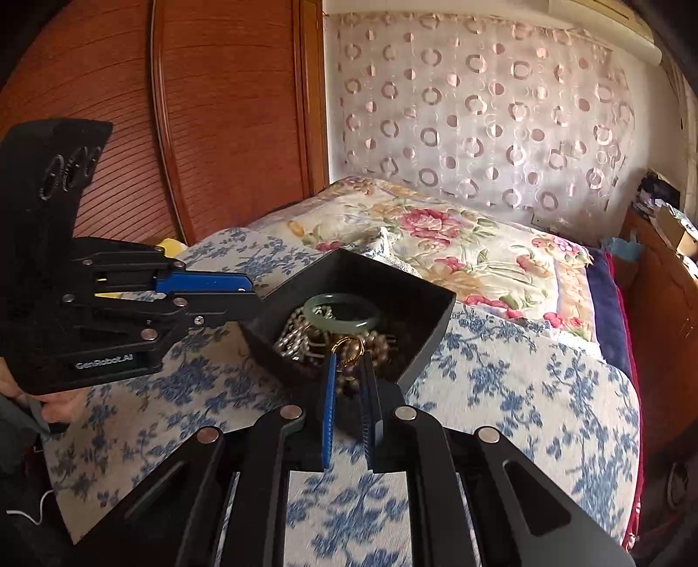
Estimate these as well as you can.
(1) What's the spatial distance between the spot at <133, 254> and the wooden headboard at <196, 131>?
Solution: 89.0 cm
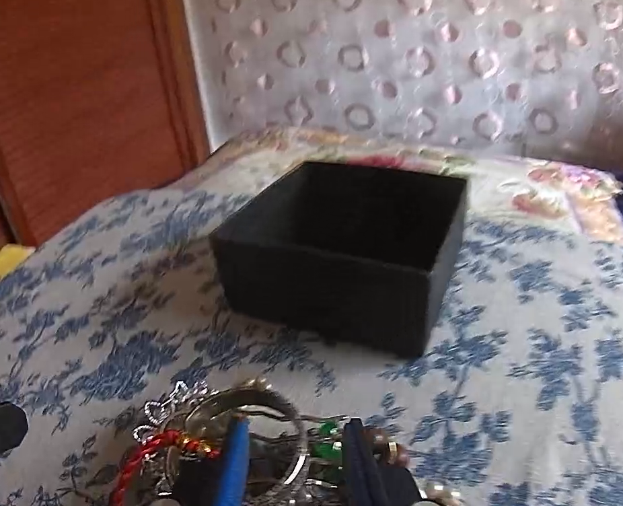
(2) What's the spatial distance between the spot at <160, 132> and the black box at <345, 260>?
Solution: 125.2 cm
